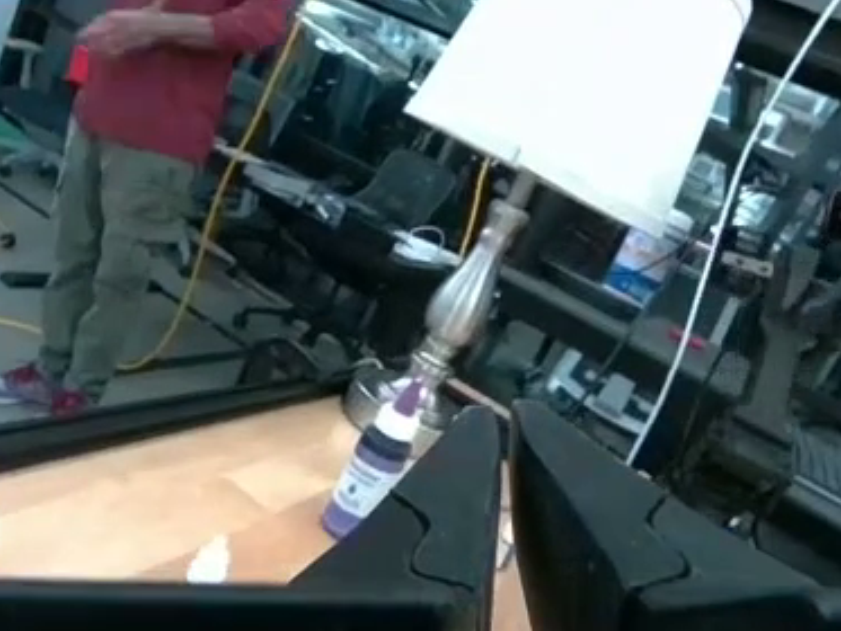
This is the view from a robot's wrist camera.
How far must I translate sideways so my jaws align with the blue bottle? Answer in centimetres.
4.1 centimeters to the left
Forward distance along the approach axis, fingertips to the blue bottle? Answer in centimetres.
32.9 centimeters
